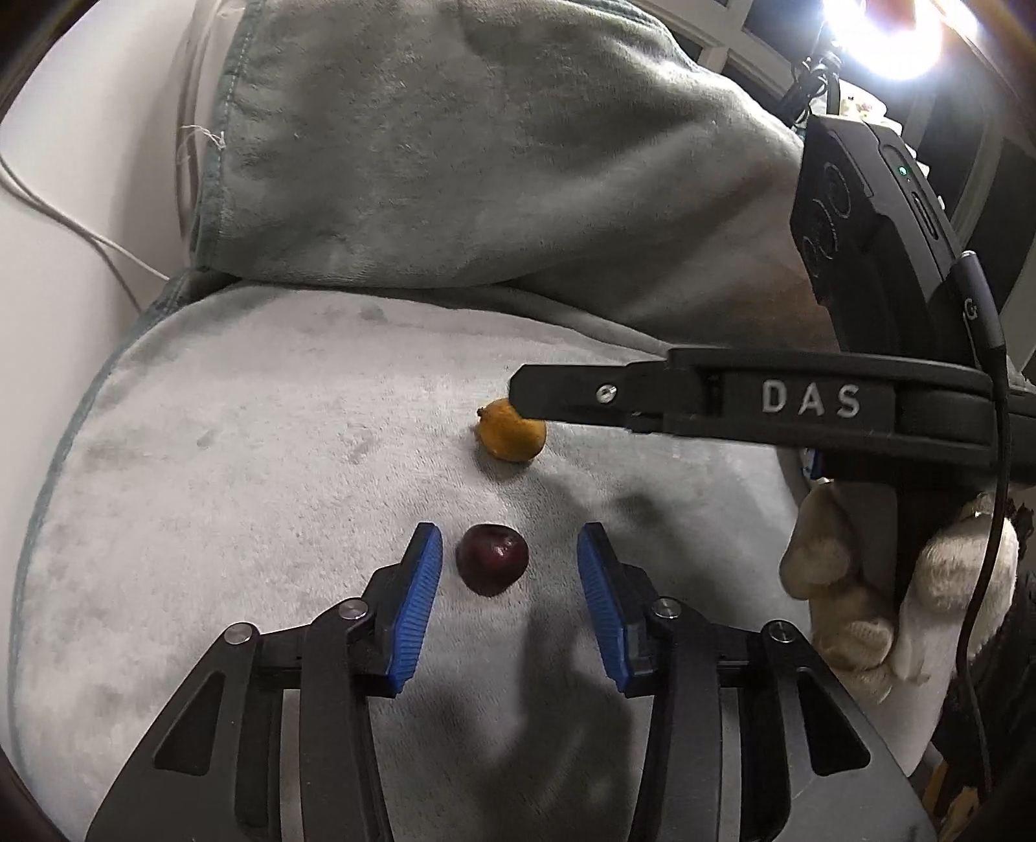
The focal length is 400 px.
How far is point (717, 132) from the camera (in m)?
0.161
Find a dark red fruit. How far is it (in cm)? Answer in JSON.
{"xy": [493, 559], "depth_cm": 12.4}
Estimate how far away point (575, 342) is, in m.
0.244
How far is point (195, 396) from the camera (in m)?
0.137
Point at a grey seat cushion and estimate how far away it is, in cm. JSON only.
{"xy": [259, 467], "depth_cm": 13.0}
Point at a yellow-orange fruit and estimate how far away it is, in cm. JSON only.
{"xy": [512, 438], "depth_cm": 15.8}
